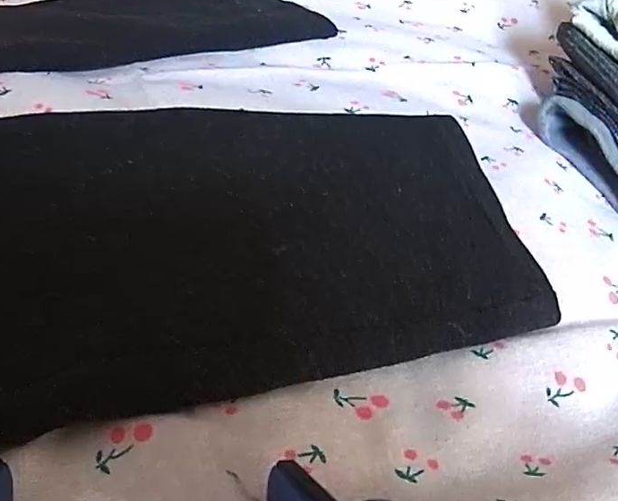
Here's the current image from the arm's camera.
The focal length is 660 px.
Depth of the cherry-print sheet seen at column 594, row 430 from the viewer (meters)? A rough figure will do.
~0.21 m
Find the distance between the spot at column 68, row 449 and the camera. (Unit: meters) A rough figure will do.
~0.17 m
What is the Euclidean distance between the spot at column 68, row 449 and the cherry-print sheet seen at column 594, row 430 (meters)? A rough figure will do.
~0.17 m
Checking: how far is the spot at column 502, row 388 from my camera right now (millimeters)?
~223 mm
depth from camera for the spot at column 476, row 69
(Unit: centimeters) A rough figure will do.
~40 cm
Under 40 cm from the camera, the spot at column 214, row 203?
yes
